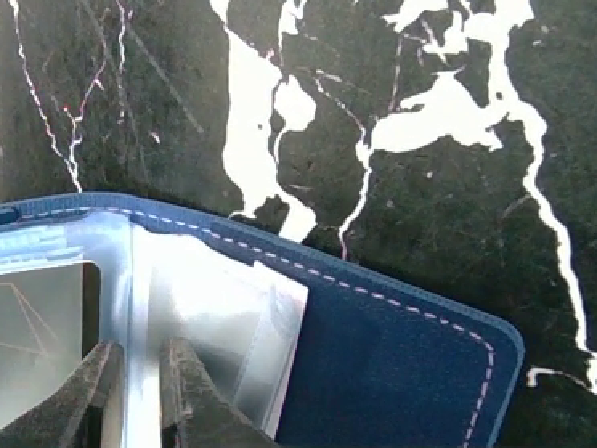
<question>Camera-to-surface at column 186, row 111 range, in centimetres?</question>
<answer>13.0</answer>
<question>The surface at column 18, row 273 is how far from the camera, in centimetres?</question>
<answer>12.2</answer>
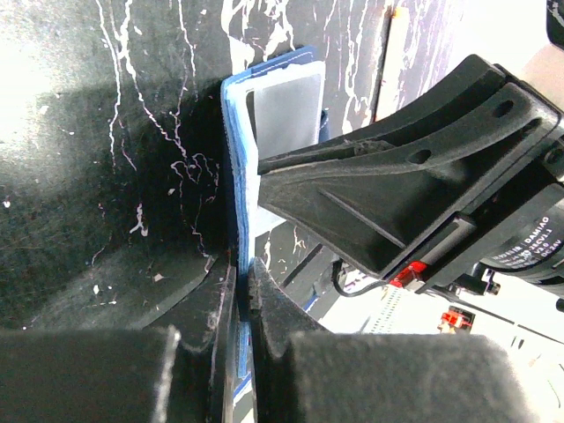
<question>Camera-to-surface at column 85, row 248 range, in centimetres?</question>
<answer>13.2</answer>
<question>The surface at column 312, row 100 is how far from the camera, in centimetres?</question>
<answer>22.9</answer>
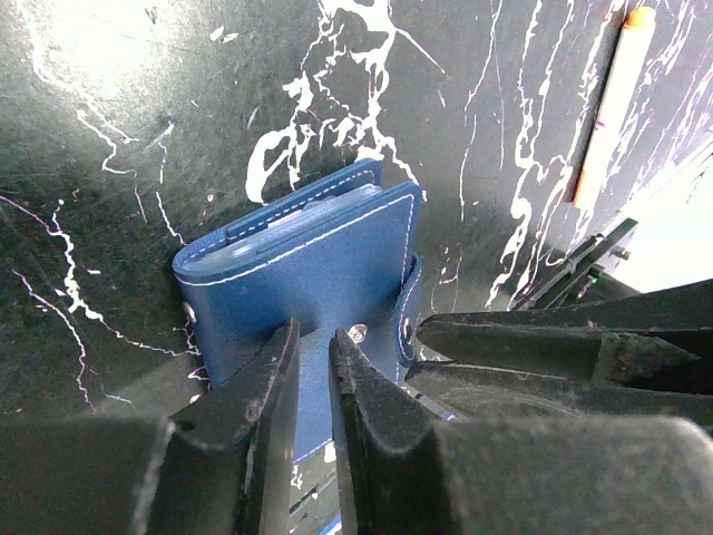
<question>Camera-to-surface at column 491, row 100 range, in centimetres?</question>
<answer>19.4</answer>
<question>The surface at column 633, row 196 is how far from the camera, in centimetres?</question>
<answer>44.6</answer>
